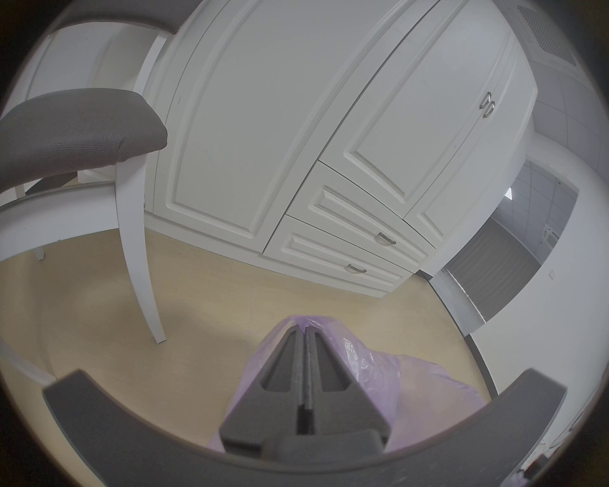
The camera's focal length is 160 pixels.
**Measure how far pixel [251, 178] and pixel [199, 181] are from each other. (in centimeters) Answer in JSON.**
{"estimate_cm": 14.8}

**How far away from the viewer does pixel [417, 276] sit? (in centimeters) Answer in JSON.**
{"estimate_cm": 188.3}

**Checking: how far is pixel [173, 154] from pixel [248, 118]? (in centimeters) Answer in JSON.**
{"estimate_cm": 21.8}

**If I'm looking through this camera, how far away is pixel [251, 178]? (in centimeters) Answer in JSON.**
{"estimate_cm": 40.8}

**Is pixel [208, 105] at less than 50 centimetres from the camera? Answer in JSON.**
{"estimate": true}

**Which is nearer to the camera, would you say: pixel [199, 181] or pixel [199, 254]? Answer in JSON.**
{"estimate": "pixel [199, 181]"}

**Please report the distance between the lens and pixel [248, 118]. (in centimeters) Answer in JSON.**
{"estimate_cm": 31.2}

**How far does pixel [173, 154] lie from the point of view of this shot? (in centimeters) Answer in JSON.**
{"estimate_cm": 32.4}

